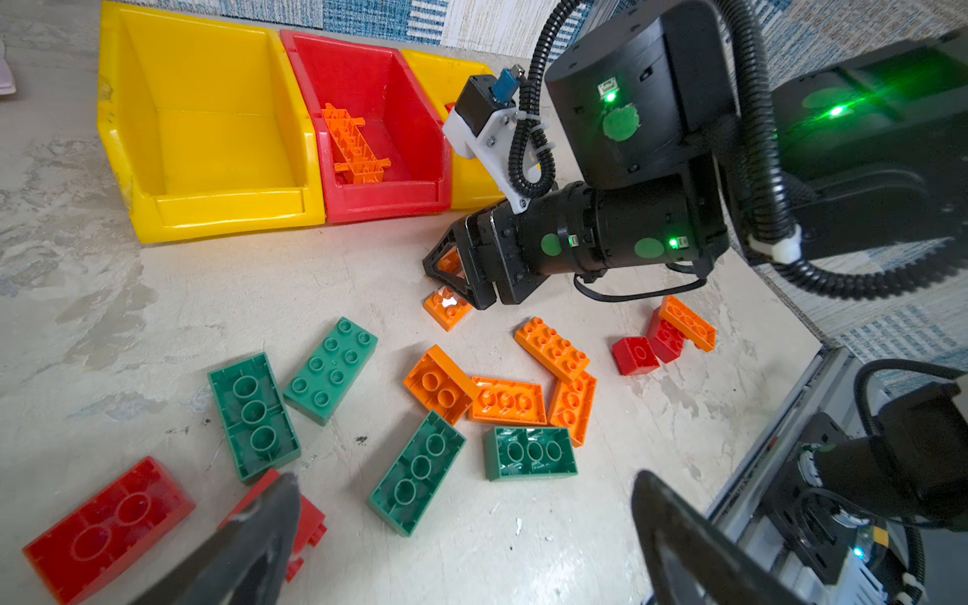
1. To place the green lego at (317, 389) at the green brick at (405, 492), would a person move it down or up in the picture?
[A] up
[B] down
B
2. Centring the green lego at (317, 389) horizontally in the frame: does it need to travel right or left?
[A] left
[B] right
B
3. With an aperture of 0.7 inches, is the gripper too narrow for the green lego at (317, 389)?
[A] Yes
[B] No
A
